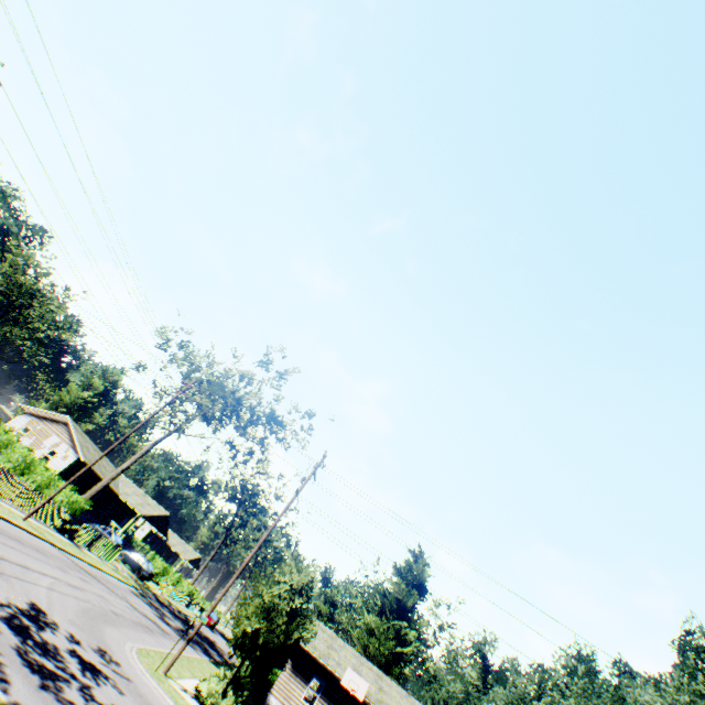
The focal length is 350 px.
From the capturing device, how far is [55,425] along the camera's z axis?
41.1 m

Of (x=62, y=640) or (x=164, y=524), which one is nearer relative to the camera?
(x=62, y=640)

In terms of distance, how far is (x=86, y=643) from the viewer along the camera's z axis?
37.6 feet

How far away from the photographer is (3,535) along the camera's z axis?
14.7 meters

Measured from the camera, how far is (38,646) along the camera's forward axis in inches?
352

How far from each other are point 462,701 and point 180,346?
254ft

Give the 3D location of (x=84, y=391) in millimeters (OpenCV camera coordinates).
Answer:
(-59924, 8736, 78750)

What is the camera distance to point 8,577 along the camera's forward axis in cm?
1127

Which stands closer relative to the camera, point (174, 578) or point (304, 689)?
point (304, 689)

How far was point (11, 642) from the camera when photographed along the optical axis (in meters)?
8.15

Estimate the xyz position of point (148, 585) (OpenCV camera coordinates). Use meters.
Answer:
(-22.32, 25.45, 38.50)

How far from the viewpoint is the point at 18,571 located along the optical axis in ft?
40.8

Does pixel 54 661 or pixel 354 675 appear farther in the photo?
pixel 354 675

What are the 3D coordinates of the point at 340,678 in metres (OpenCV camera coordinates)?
(-0.85, 23.82, 25.80)

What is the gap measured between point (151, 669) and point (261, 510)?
1957 inches

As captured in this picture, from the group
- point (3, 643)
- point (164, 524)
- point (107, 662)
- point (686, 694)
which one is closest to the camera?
point (3, 643)

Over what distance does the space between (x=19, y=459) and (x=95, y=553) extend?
31.1 ft

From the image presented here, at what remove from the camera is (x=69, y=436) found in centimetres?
4038

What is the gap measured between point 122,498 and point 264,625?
127ft

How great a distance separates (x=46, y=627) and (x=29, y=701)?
4.44 metres

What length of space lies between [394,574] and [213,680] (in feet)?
105

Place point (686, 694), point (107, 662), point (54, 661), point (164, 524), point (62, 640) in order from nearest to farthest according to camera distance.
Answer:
point (54, 661) → point (62, 640) → point (107, 662) → point (686, 694) → point (164, 524)

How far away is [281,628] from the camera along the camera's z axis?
1681 cm
